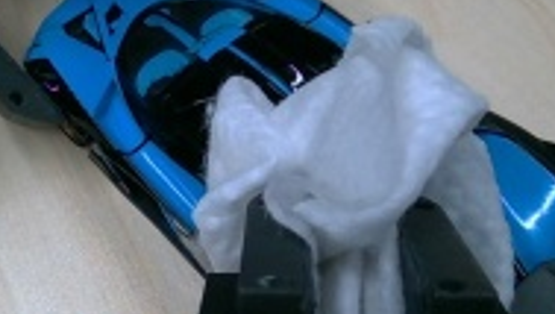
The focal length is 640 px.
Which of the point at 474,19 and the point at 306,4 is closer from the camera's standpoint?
the point at 306,4

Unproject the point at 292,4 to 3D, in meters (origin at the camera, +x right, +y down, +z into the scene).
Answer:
(0.004, -0.037, 0.156)

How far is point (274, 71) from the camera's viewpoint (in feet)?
0.458

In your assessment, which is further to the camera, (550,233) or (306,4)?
(306,4)

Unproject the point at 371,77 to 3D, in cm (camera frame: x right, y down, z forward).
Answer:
(1.4, -1.1, 9.3)

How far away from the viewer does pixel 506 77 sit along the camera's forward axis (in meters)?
0.173

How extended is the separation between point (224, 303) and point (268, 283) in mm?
11

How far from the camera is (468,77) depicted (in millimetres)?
173

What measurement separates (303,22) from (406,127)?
0.231 ft

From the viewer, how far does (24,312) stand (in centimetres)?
14.2

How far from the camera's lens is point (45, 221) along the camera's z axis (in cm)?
15.5

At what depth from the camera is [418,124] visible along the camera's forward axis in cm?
8.9

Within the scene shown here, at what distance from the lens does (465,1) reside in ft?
0.619

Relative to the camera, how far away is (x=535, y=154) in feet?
0.378

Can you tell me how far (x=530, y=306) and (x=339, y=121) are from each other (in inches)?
1.50

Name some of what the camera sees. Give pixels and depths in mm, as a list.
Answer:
- white wipe (345,151): 90 mm

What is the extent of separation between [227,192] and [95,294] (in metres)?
0.065

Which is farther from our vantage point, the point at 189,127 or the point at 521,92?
the point at 521,92
